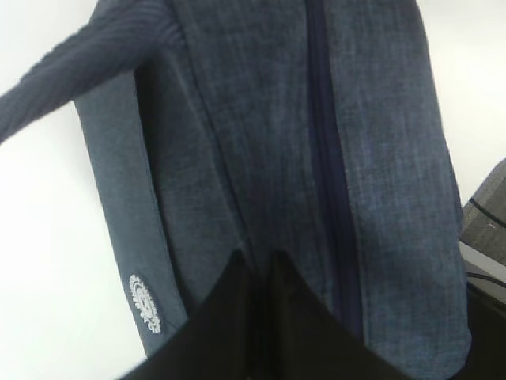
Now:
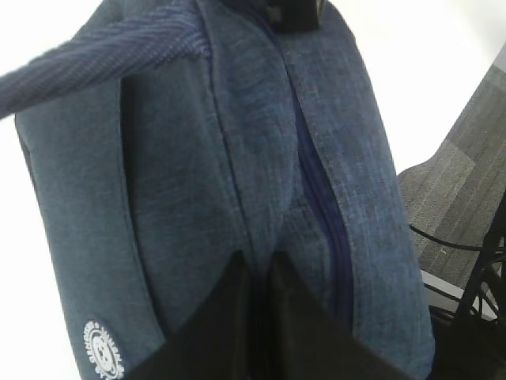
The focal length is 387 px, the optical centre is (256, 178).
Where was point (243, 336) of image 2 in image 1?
on the gripper
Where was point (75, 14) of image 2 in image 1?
out of view
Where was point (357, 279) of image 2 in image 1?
moved
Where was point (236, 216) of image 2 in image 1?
moved
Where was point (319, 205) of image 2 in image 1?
moved
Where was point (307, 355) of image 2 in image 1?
on the gripper
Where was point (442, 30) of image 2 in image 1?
out of view
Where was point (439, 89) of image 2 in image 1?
out of view
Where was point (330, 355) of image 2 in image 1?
on the gripper
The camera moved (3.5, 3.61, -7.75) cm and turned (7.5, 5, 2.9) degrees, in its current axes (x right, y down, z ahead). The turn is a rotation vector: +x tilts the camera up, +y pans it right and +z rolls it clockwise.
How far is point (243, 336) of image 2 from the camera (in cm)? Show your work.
Match in image 1: it moves with the camera, so can't triangulate
Estimated depth ≈ 7.5 cm
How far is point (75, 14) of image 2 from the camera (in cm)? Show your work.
Match in image 1: out of view, so can't triangulate
Estimated depth ≈ 39.6 cm
